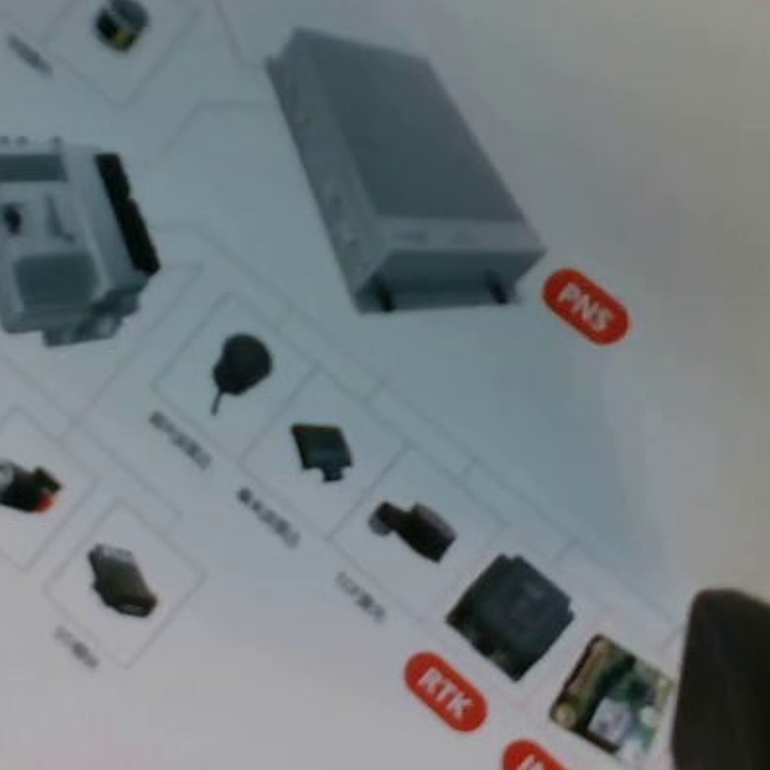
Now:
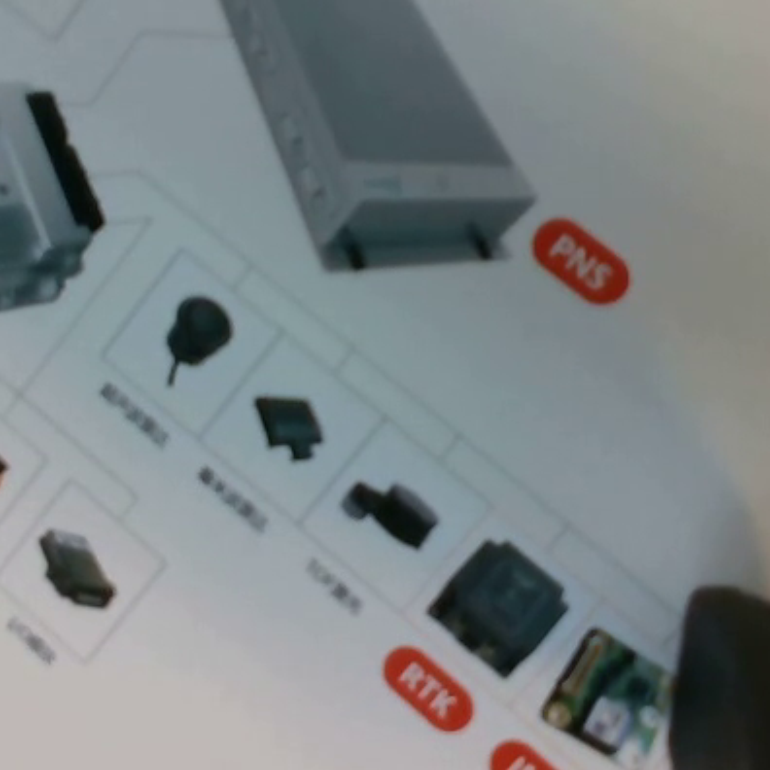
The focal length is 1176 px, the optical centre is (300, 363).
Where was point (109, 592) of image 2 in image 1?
[151, 602]
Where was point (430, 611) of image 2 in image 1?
[448, 619]
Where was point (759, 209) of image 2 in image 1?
[738, 263]
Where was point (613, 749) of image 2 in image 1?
[615, 747]
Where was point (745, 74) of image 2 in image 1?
[725, 150]
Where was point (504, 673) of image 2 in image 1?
[516, 677]
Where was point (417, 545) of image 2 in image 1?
[436, 559]
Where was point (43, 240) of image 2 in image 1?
[104, 282]
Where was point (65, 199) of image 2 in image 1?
[125, 247]
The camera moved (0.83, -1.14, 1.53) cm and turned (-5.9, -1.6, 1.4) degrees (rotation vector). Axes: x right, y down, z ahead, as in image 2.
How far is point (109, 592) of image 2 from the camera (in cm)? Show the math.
In image 1: (151, 602)
Lens distortion: small
With the camera's turn undone = (151, 602) rotated by (5.9, 1.6, -1.4) degrees = (191, 481)
Parallax in y = 481 - 592 = -111 px
Pixels from centre = 481 - 363 = 118 px
Depth = (focal length × move down - pixels from centre × move ahead) / parallax = (1176 × (-1.14) - 118 × 1.53) / (-111) = (-1340.64 - 180.54) / (-111) = -1521.18 / (-111) = 13.7 cm
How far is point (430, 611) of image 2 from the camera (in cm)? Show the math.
In image 1: (448, 619)
Lens distortion: small
With the camera's turn undone = (448, 619) rotated by (5.9, 1.6, -1.4) degrees = (483, 491)
Parallax in y = 491 - 611 = -120 px
Pixels from centre = 491 - 363 = 128 px
Depth = (focal length × move down - pixels from centre × move ahead) / parallax = (1176 × (-1.14) - 128 × 1.53) / (-120) = (-1340.64 - 195.84) / (-120) = -1536.48 / (-120) = 12.8 cm
